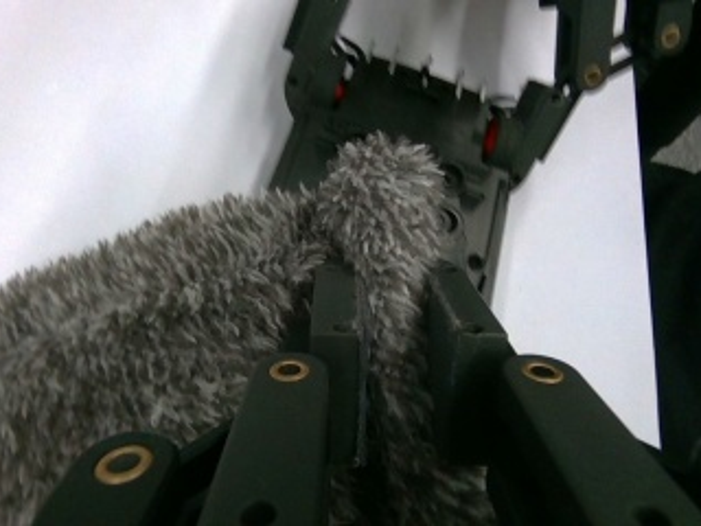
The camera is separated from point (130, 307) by 3.5 in.
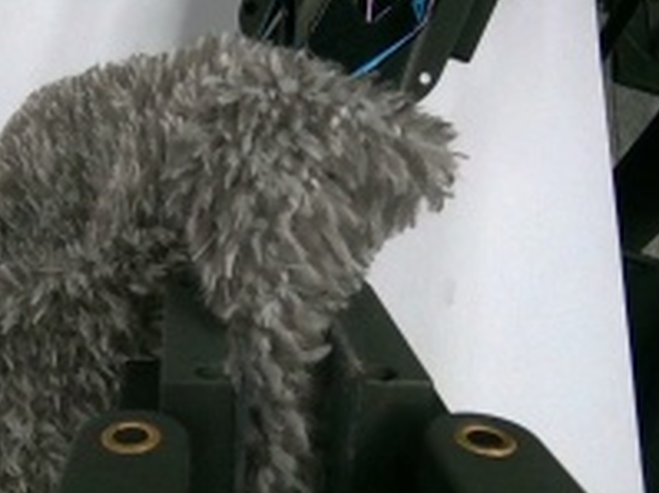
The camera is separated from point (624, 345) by 8.8 in.
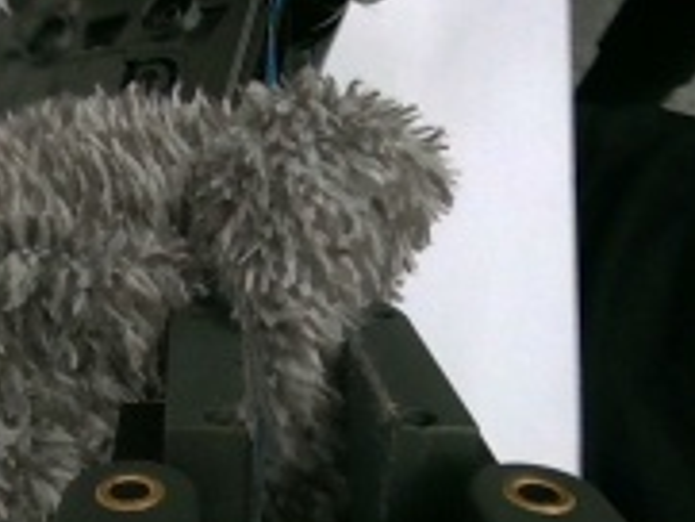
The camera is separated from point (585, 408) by 11.5 in.
